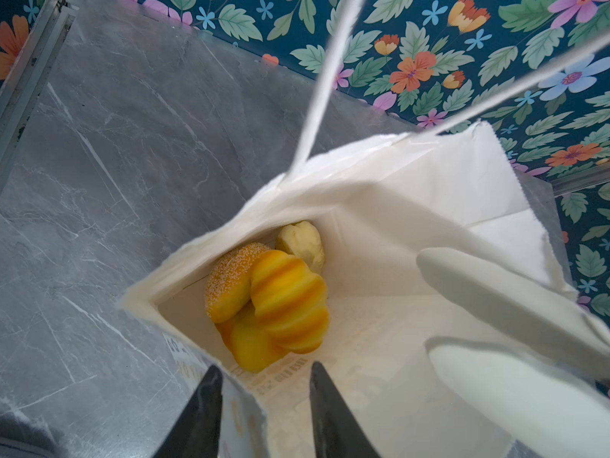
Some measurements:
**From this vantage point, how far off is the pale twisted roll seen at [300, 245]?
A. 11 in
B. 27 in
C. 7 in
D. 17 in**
A

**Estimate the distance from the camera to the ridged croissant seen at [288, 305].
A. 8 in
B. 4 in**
A

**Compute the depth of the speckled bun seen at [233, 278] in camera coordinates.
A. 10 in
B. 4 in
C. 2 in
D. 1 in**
A

